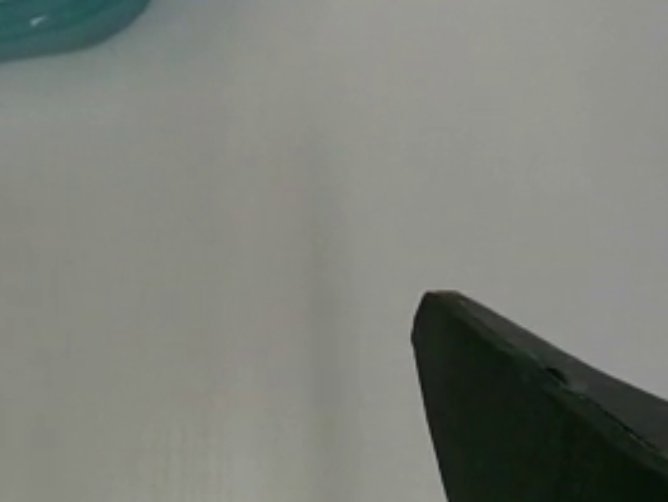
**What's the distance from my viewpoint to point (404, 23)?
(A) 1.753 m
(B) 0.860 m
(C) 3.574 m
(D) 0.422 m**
D

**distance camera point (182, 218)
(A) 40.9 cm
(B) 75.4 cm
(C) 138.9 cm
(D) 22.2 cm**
A

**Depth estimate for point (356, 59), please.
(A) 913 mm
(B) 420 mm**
B

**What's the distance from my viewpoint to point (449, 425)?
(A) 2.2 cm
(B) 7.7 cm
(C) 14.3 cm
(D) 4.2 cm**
C

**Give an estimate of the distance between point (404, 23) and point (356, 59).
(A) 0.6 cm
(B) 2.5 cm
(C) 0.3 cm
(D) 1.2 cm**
B

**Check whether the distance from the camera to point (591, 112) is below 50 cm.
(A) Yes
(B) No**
A

